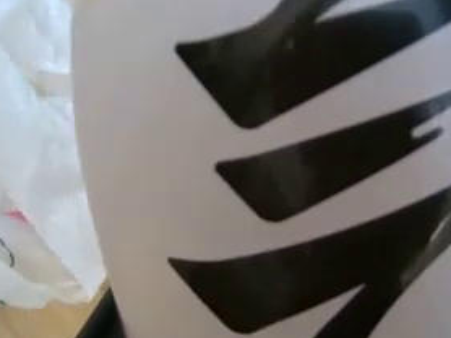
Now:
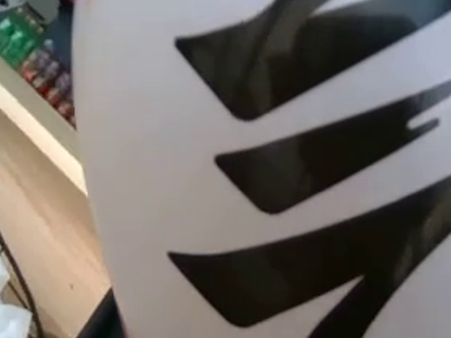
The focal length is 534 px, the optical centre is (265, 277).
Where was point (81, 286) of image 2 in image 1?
hidden
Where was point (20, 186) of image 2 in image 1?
hidden
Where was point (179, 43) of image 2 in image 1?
moved
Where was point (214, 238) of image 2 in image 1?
moved
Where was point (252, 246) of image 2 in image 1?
moved
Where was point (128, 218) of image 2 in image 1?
moved
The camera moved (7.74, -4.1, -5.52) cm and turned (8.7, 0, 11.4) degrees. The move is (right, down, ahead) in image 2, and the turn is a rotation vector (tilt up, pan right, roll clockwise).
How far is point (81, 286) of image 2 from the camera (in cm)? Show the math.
Match in image 1: hidden, so can't triangulate
Depth by eye ≈ 62.0 cm
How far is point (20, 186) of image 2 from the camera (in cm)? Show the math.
Match in image 1: hidden, so can't triangulate
Depth by eye ≈ 64.0 cm
